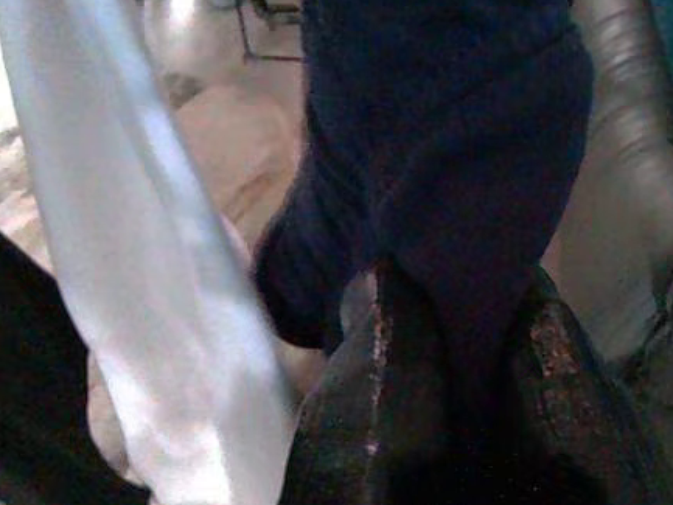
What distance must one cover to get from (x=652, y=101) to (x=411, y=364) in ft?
2.014

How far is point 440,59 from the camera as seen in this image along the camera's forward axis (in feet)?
0.226

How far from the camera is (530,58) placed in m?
0.065

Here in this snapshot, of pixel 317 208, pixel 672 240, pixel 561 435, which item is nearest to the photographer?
pixel 561 435

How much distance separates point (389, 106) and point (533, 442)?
41mm

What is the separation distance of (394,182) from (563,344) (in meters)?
0.026

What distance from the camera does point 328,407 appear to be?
61 mm

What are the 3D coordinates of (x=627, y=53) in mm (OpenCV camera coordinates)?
(300, -206, 630)

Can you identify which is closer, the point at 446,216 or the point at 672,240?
the point at 446,216

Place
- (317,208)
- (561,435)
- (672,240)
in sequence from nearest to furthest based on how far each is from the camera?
(561,435), (317,208), (672,240)

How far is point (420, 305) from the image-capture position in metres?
0.068

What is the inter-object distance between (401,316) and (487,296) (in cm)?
1.0

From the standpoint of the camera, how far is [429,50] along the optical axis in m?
0.070

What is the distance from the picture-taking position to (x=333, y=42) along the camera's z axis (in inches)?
3.09

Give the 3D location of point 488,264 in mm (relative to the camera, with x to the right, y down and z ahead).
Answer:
(17, 1, 68)

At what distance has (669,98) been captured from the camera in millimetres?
568

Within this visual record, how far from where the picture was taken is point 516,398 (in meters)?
0.062

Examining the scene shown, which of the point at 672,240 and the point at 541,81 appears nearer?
the point at 541,81

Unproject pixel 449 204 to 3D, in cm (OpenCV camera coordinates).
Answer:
(1.2, -0.5, 6.8)

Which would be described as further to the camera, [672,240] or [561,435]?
[672,240]

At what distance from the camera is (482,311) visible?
0.069 meters
